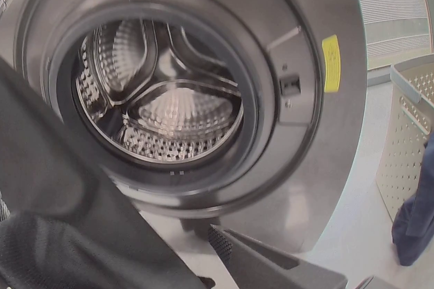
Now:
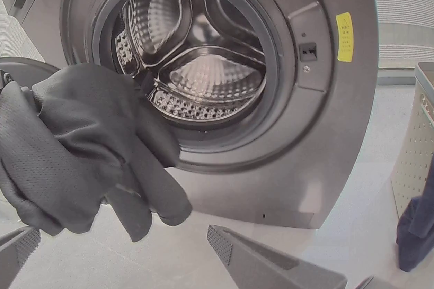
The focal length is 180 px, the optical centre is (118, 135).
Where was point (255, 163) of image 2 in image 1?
[237, 202]
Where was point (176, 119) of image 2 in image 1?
[149, 162]
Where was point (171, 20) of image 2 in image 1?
[137, 55]
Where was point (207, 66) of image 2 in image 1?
[176, 100]
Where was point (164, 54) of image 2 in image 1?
[131, 90]
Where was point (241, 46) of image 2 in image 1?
[209, 78]
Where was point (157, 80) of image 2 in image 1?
[126, 117]
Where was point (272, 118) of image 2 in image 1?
[252, 158]
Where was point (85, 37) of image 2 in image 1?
[42, 81]
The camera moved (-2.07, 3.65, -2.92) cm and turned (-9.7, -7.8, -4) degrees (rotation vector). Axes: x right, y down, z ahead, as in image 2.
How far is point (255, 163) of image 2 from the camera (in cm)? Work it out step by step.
Same point in image 1: (237, 202)
Lens distortion: too large to triangulate
Estimated depth ≈ 28.2 cm
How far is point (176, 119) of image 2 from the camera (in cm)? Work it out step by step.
Same point in image 1: (149, 162)
Lens distortion: small
Corrected for the turn = (149, 162) rotated by (9.7, 7.8, 4) degrees = (174, 135)
Disparity in y = 135 − 119 = 16 px
Pixels from centre = 135 − 135 = 0 px
Depth = (focal length × move down − pixels from centre × move ahead) ÷ disparity = (180 × 3.65 − 0 × (-2.92)) ÷ 16 = (657 − 0) ÷ 16 = 657 ÷ 16 = 41.1 cm
